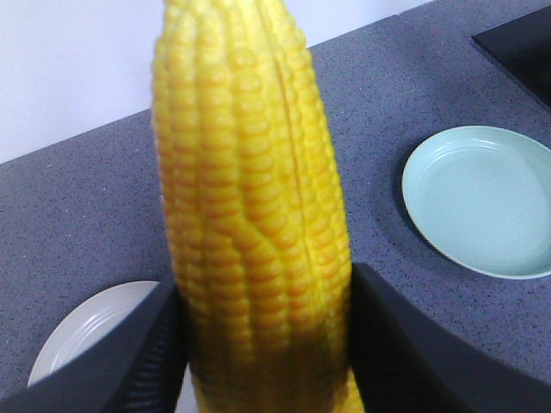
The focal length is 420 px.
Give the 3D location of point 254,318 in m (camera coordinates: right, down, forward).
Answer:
(-0.003, 0.028, 0.092)

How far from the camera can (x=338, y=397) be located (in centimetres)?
10.4

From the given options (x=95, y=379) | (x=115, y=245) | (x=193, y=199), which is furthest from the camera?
(x=115, y=245)

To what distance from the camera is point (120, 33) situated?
50.1 cm

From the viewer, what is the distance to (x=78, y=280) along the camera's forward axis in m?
0.472

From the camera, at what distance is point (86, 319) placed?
0.441 metres

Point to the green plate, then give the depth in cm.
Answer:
[478, 198], 48.3 cm

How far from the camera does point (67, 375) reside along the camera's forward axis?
0.229 feet

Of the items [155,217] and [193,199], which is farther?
[155,217]

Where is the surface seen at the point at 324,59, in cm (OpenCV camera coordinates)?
(8.6, -19.4, 63.7)

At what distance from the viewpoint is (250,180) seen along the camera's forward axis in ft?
0.283

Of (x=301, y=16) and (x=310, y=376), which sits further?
(x=301, y=16)

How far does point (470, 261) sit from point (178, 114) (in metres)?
0.437

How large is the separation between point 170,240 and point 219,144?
0.089 ft

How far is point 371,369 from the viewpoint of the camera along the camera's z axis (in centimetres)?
9.6

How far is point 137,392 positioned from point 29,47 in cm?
50.5

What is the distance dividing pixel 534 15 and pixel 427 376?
0.774 m

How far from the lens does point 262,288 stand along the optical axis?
0.090m
